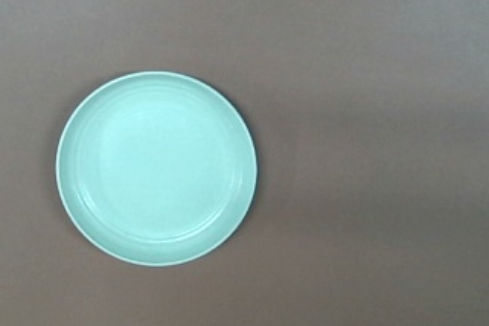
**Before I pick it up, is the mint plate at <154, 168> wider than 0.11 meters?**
Yes

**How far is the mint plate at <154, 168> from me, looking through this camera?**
It's 60.8 centimeters away.

